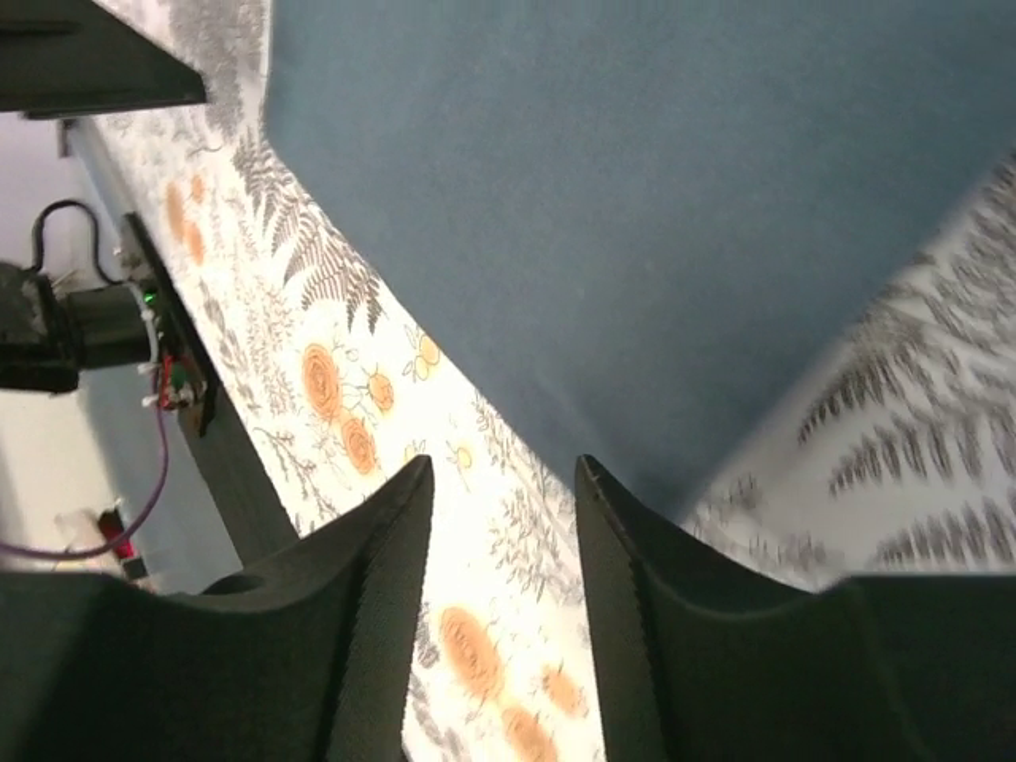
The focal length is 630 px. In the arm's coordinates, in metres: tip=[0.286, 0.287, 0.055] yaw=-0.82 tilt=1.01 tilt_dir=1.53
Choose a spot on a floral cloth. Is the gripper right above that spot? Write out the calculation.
Floral cloth: at (883, 464)
Where the gripper would land: (620, 431)
Gap right in the image ≈ 0.068 m
Gap up in the image ≈ 0.008 m, after correcting for the viewing angle (in raw pixels, the point is below the landing spot)
Image right, in the arm's axes = (cos(yaw), sin(yaw)) = (cos(-0.82), sin(-0.82)) = (0.682, -0.731)
Image up, in the arm's axes = (-sin(yaw), cos(yaw)) = (0.731, 0.682)
Move = gap right × image right + gap up × image up = 0.068 × (0.682, -0.731) + 0.008 × (0.731, 0.682) = (0.052, -0.044) m
New position = tip + move = (0.286, 0.287) + (0.052, -0.044) = (0.338, 0.243) m
Distance to move = √(0.052² + (-0.044)²) = 0.068 m
Lined up (within 0.02 m)? 0.068 ≥ 0.02, so no
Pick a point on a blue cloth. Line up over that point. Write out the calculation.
Blue cloth: at (629, 205)
Where the gripper would land: (620, 431)
Gap right in the image ≈ 0.002 m
Gap up in the image ≈ 0.062 m
Image right, in the arm's axes = (cos(yaw), sin(yaw)) = (cos(-0.82), sin(-0.82)) = (0.682, -0.731)
Image up, in the arm's axes = (-sin(yaw), cos(yaw)) = (0.731, 0.682)
Move = gap right × image right + gap up × image up = 0.002 × (0.682, -0.731) + 0.062 × (0.731, 0.682) = (0.047, 0.041) m
New position = tip + move = (0.286, 0.287) + (0.047, 0.041) = (0.333, 0.328) m
Distance to move = √(0.047² + 0.041²) = 0.062 m
Lined up to begin with (within 0.02 m)? 0.062 ≥ 0.02, so no
